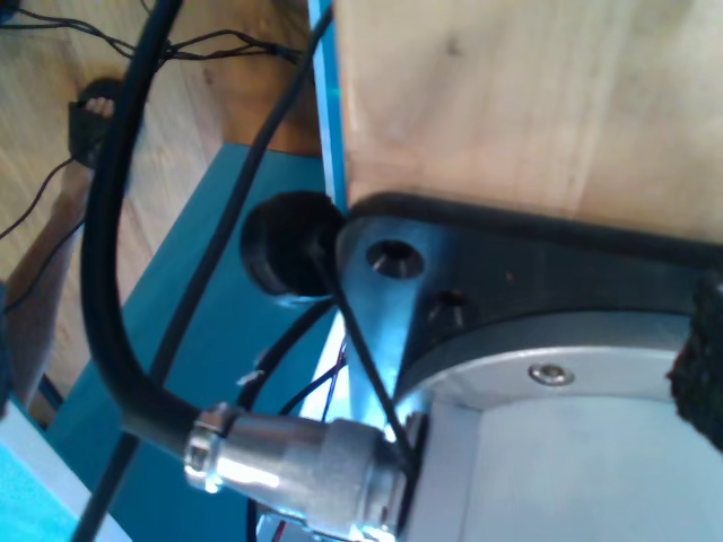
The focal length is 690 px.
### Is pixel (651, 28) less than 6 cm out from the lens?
no

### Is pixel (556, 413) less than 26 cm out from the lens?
yes

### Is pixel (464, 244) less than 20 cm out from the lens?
yes

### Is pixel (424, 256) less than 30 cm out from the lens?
yes

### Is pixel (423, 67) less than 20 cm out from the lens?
yes

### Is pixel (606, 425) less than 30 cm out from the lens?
yes

